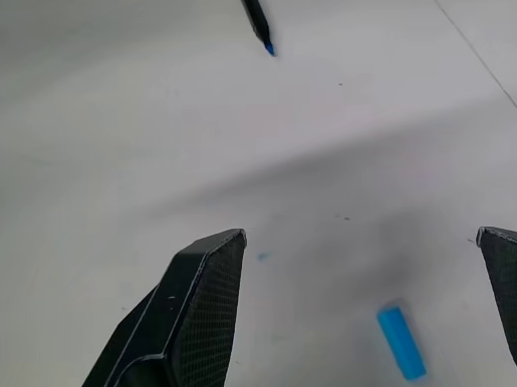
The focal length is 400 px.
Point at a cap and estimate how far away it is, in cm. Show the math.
Position in the image: (401, 343)
Endpoints: (386, 309), (417, 378)
Apparent span = sqrt((417 - 386)**2 + (378 - 309)**2) = 76 px
True span ~ 3.0 cm
Depth = focal length * true span / apparent span = 400 * 3.0 / 76 = 15.8 cm
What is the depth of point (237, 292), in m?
0.095
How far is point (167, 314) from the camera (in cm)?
6.3
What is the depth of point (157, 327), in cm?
6.1
